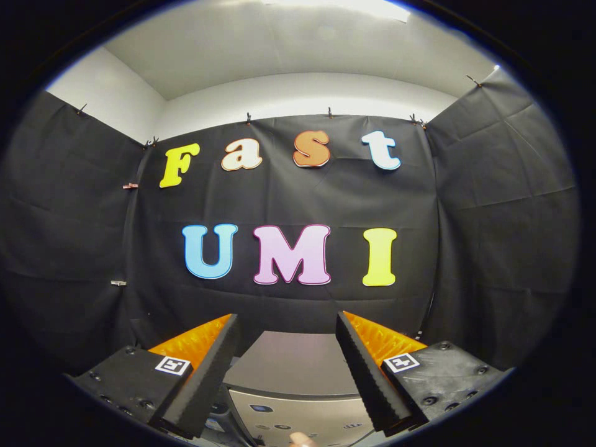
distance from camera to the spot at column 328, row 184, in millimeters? I'd say 946 millimeters.
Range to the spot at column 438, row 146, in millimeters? 869 millimeters, roughly.
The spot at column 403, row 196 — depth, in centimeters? It's about 89.3 centimeters away.
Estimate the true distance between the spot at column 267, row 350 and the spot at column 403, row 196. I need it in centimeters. It comes to 92.2 centimeters.
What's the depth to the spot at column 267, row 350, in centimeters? Roughly 41.2 centimeters.
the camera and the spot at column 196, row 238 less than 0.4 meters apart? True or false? false
